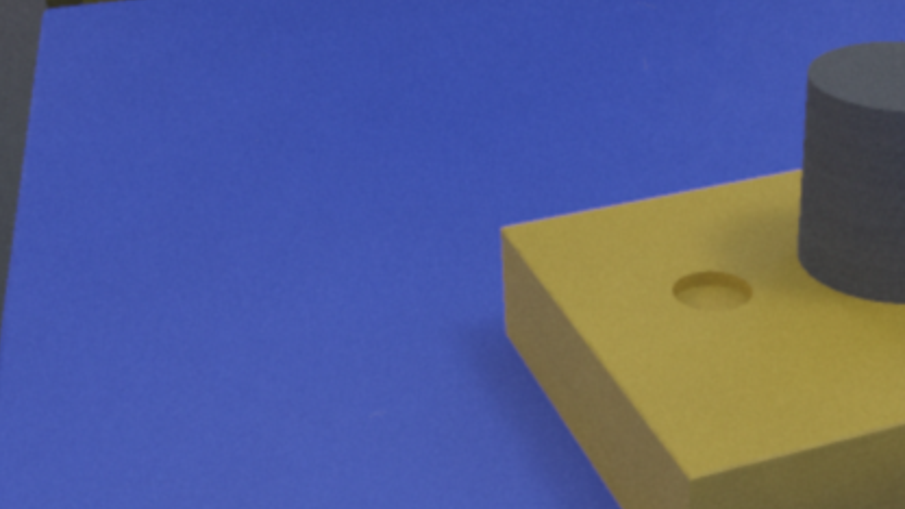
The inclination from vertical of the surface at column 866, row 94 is 89 deg.
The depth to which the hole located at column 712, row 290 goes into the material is 4 millimeters.
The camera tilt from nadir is 62 deg.
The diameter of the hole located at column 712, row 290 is 18 millimeters.
